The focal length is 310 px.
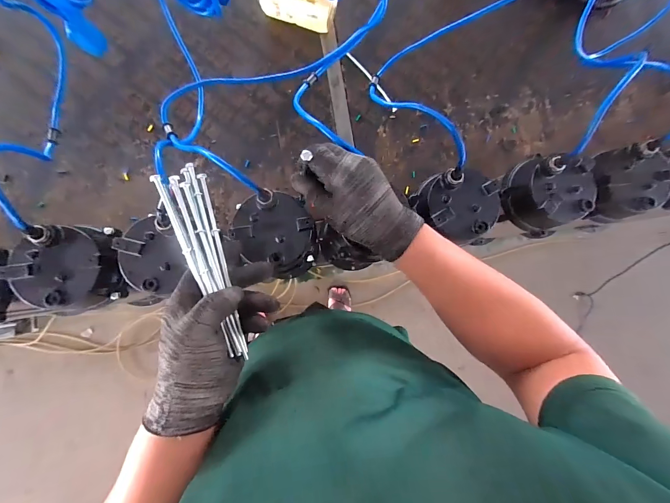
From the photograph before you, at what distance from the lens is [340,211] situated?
0.331 metres

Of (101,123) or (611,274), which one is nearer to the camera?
(101,123)

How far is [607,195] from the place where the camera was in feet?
1.704

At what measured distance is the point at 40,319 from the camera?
1289mm

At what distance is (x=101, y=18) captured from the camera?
0.652 meters

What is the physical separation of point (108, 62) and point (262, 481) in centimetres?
81.1

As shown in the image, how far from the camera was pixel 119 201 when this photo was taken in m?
0.667

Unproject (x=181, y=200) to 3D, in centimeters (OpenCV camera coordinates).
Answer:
(-15.7, -5.2, 31.3)

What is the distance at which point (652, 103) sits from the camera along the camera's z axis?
0.727 meters

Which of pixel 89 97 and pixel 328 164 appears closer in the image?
pixel 328 164

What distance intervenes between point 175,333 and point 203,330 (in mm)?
24

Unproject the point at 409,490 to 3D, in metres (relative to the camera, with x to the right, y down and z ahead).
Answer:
(0.048, 0.153, 0.195)

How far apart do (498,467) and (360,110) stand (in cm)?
69.4

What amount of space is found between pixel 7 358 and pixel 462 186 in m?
1.736

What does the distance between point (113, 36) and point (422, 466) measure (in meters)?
0.916

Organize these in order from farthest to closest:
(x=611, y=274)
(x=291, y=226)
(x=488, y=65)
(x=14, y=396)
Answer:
(x=611, y=274)
(x=14, y=396)
(x=488, y=65)
(x=291, y=226)

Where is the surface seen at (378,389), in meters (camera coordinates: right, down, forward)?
(0.042, 0.132, 0.293)

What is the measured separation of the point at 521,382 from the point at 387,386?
0.172 m

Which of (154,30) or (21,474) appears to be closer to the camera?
(154,30)

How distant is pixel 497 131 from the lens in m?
0.742

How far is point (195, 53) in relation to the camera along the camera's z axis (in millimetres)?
680

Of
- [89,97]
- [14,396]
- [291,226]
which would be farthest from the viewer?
[14,396]

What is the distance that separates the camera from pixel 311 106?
0.692 m
